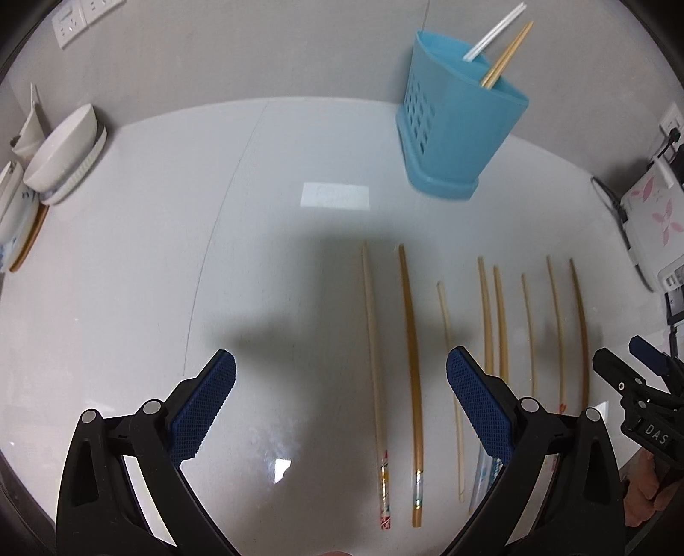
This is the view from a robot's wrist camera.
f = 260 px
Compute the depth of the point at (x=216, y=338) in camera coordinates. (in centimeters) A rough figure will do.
The point at (x=216, y=338) sits about 18 centimeters away.
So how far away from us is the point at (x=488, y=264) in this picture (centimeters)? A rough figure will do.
Roughly 22 centimeters.
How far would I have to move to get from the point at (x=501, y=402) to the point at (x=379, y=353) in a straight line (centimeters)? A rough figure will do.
Around 12 centimeters, point to point.
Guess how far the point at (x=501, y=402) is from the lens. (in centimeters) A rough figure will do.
I'd estimate 7 centimeters.
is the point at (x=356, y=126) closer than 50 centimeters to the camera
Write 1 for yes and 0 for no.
1
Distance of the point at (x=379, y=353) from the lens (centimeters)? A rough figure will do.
That's 19 centimeters.
